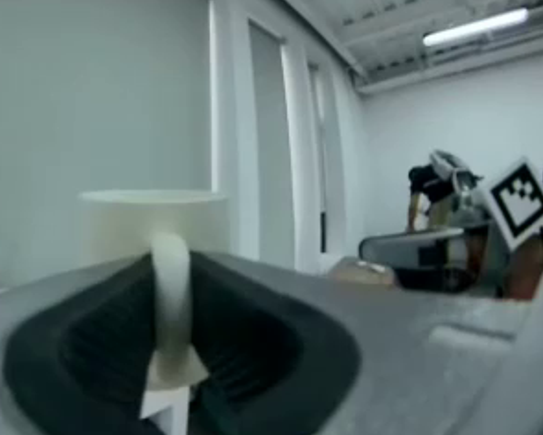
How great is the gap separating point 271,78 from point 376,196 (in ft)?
9.109

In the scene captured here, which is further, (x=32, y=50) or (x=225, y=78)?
(x=225, y=78)

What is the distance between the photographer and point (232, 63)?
162.9 cm

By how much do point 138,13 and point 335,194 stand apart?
2783 mm

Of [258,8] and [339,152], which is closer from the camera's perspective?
[258,8]

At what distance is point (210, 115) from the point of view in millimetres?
1667

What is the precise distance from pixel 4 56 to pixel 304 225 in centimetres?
258.5

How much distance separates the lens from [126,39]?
3.517 feet

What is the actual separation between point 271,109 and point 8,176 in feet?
6.869

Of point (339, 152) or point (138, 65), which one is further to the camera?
point (339, 152)

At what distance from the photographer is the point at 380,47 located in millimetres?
3533

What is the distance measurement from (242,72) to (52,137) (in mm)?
1309

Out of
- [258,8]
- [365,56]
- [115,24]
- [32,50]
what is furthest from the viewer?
[365,56]

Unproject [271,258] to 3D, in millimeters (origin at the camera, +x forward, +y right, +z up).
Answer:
(2398, 4, -329)

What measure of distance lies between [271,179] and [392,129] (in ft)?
9.426

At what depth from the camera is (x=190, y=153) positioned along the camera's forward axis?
1.530 meters

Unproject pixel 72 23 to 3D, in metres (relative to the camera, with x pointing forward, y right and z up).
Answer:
(0.807, -0.849, 0.851)

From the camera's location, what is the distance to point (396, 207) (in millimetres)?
4420

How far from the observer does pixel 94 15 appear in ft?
2.939

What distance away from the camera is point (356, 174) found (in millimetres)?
3788

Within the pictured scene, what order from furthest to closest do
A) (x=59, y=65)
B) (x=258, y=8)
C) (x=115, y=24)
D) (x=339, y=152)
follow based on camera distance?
(x=339, y=152), (x=258, y=8), (x=115, y=24), (x=59, y=65)

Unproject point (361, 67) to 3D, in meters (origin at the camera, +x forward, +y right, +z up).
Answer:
(3.835, 1.439, 2.022)

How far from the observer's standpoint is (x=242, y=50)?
1.714m
